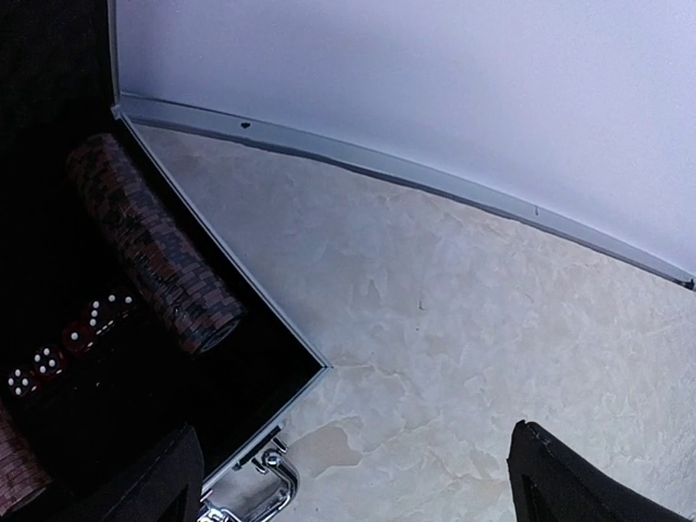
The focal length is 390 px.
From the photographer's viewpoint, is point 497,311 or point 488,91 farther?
point 497,311

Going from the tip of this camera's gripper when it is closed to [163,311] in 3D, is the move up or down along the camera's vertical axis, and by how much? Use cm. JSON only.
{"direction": "up", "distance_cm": 2.7}

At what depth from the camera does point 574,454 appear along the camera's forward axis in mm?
70

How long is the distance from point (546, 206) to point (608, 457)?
0.258 m

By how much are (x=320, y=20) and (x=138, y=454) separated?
0.261 metres

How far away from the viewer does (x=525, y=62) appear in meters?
0.212

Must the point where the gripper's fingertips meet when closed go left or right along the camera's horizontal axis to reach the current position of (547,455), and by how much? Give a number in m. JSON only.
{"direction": "right", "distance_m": 0.044}

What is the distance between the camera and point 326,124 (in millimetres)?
294

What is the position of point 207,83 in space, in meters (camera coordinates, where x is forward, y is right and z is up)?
(0.257, -0.108, 0.135)

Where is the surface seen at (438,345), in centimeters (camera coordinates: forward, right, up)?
(25.0, 6.0, -5.6)

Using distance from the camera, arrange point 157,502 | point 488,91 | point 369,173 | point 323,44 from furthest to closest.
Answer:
point 369,173 → point 488,91 → point 323,44 → point 157,502

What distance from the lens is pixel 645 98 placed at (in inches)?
8.23

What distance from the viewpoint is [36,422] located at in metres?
0.138

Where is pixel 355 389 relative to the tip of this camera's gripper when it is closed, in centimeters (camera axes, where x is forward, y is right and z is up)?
(12.7, 0.2, -2.6)

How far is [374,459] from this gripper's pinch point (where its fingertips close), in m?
0.134

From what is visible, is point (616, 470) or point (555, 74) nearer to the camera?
point (555, 74)

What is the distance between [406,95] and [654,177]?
25.9 centimetres

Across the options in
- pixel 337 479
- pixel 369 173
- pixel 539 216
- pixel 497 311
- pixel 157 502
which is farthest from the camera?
pixel 539 216

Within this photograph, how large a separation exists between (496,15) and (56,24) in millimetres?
229

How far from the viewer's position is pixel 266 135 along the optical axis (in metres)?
0.290

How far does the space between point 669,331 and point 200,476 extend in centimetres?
51.2

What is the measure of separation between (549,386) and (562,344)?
4.1 cm

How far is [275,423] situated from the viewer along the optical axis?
0.168 meters

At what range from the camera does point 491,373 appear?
255mm

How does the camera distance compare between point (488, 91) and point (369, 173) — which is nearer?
point (488, 91)

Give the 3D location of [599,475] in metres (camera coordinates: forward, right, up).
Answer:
(0.059, 0.052, -0.045)

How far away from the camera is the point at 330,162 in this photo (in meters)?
0.295
